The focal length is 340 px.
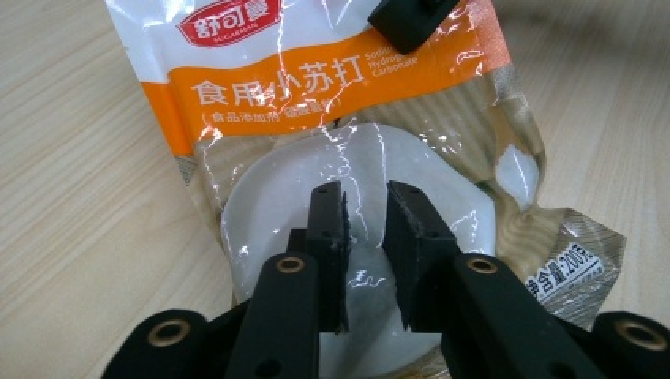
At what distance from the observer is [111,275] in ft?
0.436

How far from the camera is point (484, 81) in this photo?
12.6 cm

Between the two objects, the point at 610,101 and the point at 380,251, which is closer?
the point at 380,251

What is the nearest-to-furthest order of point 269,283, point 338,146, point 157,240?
point 269,283 < point 338,146 < point 157,240

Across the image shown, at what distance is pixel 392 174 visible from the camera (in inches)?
4.23

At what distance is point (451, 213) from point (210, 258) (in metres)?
0.093

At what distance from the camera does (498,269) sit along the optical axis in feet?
0.227

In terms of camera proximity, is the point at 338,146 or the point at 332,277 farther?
the point at 338,146

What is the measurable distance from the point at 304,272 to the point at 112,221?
4.58 inches

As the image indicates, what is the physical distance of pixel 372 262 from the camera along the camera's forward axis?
9.3 cm

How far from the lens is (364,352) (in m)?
0.085

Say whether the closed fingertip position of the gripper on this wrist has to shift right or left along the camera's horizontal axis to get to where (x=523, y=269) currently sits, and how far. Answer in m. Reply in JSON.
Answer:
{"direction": "right", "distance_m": 0.047}

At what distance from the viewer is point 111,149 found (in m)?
0.162

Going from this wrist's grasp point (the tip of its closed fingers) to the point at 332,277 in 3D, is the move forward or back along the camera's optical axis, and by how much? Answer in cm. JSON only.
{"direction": "back", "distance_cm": 3.8}

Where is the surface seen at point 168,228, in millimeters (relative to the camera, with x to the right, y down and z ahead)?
(-69, 16, 142)

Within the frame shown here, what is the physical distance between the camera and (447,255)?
0.074 meters

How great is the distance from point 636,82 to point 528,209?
0.128 meters

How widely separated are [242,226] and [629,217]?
159mm

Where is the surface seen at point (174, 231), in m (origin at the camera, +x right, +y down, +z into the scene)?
(-0.066, 0.018, 0.142)

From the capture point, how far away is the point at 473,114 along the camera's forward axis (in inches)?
4.90

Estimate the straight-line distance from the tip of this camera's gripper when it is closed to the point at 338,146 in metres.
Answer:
0.023

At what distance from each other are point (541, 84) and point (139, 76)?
0.624 feet

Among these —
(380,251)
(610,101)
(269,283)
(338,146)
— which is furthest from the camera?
(610,101)

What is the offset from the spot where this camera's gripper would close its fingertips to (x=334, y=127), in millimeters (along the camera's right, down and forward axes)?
(-10, -29, 11)

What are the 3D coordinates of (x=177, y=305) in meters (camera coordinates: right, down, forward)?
(-0.058, 0.044, 0.128)

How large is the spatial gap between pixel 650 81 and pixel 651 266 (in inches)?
4.32

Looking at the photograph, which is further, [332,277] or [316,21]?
[316,21]
